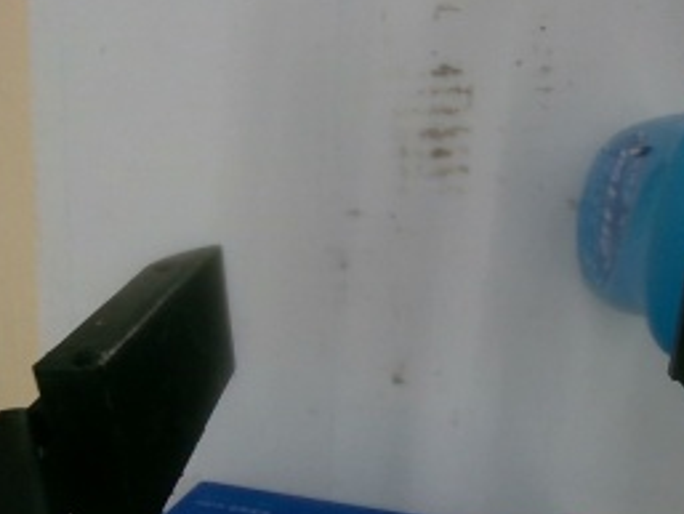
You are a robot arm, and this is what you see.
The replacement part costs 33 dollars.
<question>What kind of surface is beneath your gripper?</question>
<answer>It is a whitish surface with some dark brown smudges and spots on it.</answer>
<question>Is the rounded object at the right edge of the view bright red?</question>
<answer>No, it's blue.</answer>
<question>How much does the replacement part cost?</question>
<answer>The replacement part costs 33 dollars.</answer>
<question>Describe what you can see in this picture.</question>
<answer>A black gripper finger reaches in from the lower left over a whitish surface with brown marks, with a rounded blue object at the right and a flat blue item at the bottom edge.</answer>
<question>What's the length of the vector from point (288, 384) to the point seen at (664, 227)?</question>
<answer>10.1 inches</answer>
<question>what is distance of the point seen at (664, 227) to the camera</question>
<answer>6.2 inches</answer>
